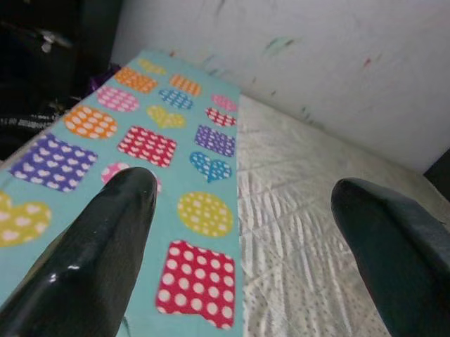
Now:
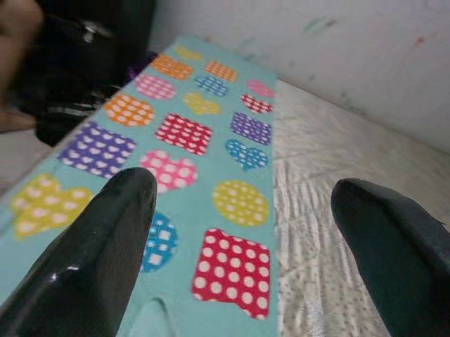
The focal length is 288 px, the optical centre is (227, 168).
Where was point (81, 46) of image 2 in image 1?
[38, 56]
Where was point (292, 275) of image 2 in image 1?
[257, 283]
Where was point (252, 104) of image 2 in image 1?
[216, 117]
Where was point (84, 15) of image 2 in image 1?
[41, 24]
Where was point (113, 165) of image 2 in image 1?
[72, 178]
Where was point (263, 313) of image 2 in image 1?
[228, 322]
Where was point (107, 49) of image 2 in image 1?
[67, 60]
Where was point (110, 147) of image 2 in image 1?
[69, 160]
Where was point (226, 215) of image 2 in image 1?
[190, 226]
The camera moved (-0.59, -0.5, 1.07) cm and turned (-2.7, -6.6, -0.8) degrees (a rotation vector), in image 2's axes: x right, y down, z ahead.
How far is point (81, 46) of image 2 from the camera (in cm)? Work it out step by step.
In image 1: (38, 56)
Lens distortion: small
Corrected for the turn = (38, 56) rotated by (2.7, 6.6, 0.8) degrees = (81, 46)
Shift in x = 81 − 81 = 0 px, too small to triangulate
Estimated depth ≈ 103.5 cm
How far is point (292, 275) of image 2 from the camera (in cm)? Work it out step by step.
In image 1: (257, 283)
Lens distortion: small
Corrected for the turn = (257, 283) rotated by (2.7, 6.6, 0.8) degrees = (289, 270)
Shift in y = 270 − 275 = -5 px, too small to triangulate
Estimated depth ≈ 53.9 cm
